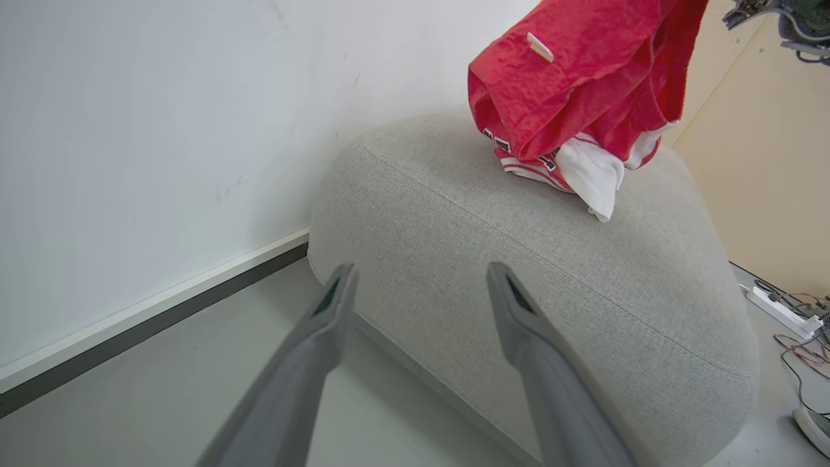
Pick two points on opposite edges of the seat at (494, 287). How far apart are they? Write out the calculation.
Physical size ≈ 55.4 cm
Edge pixels: (307, 253), (752, 334)
Size in the image = √((752 − 307)² + (334 − 253)²) = 452 px
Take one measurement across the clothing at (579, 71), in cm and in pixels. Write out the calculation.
Physical size ≈ 20.3 cm
Edge pixels: (505, 33), (678, 122)
Size in the image = √((678 − 505)² + (122 − 33)²) = 195 px
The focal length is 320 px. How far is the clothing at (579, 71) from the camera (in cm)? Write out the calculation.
Depth = focal length × physical size / size in the image = 320 × 20.3 / 195 = 33.3 cm
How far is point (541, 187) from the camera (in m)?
0.378
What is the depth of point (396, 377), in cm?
52.9
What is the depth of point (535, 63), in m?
0.302
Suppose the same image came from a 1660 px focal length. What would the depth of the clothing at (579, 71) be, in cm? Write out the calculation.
Depth = focal length × physical size / size in the image = 1660 × 20.3 / 195 = 172.8 cm
